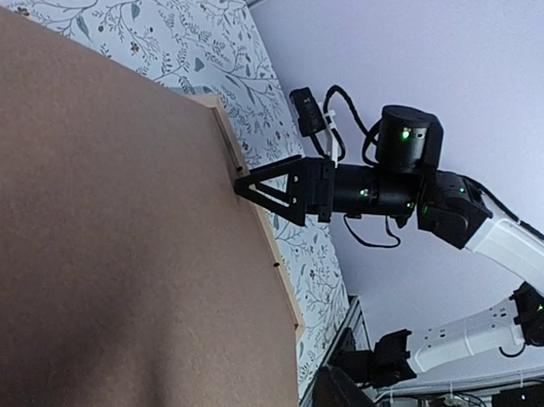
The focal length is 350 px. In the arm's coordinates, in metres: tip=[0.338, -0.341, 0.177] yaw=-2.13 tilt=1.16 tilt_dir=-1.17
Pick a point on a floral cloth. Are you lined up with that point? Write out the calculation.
Floral cloth: at (167, 24)
Spot straight below the gripper: (13, 349)
Gap right in the image ≈ 0.102 m
Gap up in the image ≈ 0.401 m
Image right, in the arm's axes = (cos(yaw), sin(yaw)) = (cos(-2.13), sin(-2.13)) = (-0.531, -0.848)
Image up, in the arm's axes = (-sin(yaw), cos(yaw)) = (0.848, -0.531)
Move = gap right × image right + gap up × image up = 0.102 × (-0.531, -0.848) + 0.401 × (0.848, -0.531) = (0.286, -0.299) m
Target = tip + move = (0.338, -0.341) + (0.286, -0.299) = (0.624, -0.640) m
Length of the move = √(0.286² + (-0.299)²) = 0.414 m
Lined up (within 0.02 m)? 0.414 ≥ 0.02, so no
